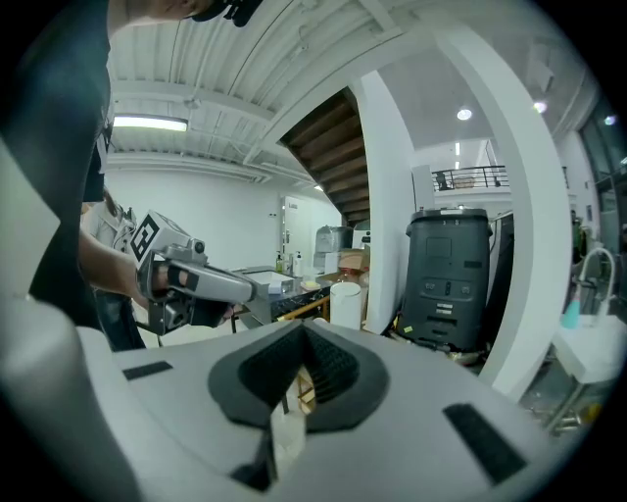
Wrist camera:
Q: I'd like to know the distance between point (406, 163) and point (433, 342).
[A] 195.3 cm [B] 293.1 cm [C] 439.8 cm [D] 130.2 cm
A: A
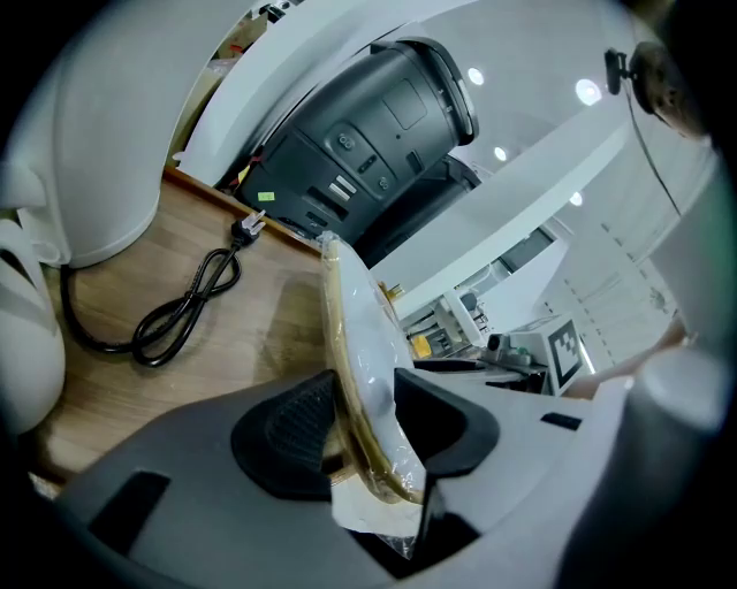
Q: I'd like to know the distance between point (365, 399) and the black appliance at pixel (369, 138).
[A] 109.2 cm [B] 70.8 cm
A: B
